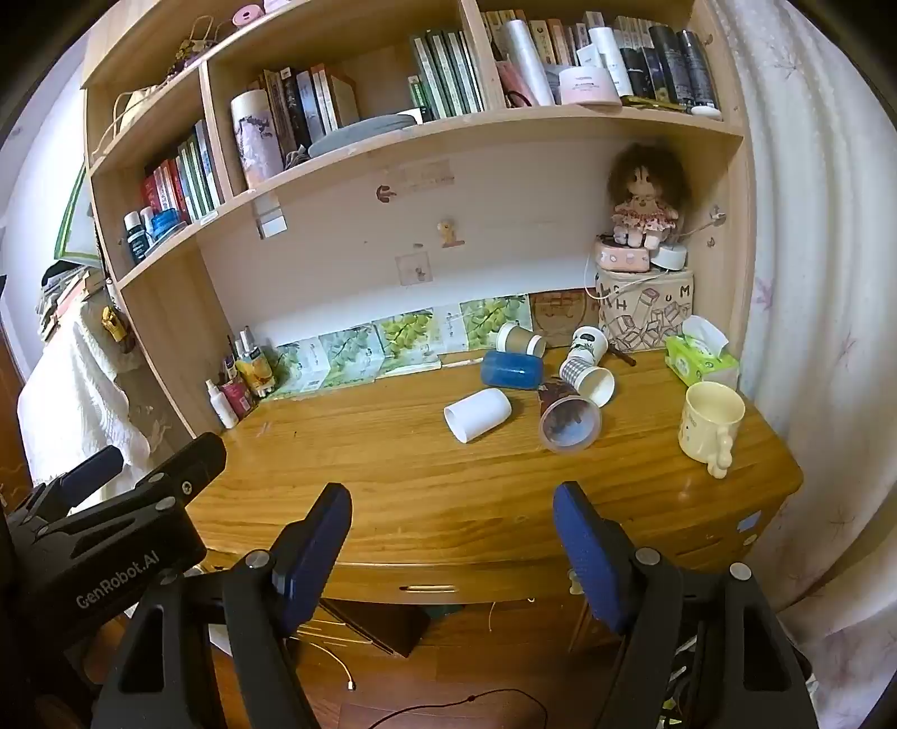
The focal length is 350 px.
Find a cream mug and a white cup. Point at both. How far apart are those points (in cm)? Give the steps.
Cream mug: pixel (715, 408), depth ≈ 39.4 cm
White cup: pixel (477, 414), depth ≈ 51.8 cm
Difference in the image plane ≈ 34.0 cm
Depth difference = 51.8 − 39.4 = 12.4 cm
Total distance = √(difference in the image plane² + depth difference²) = √(34.0² + 12.4²) = 36.2 cm
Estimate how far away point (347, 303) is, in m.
0.778
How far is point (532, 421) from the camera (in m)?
0.551
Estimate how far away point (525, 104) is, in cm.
31.7
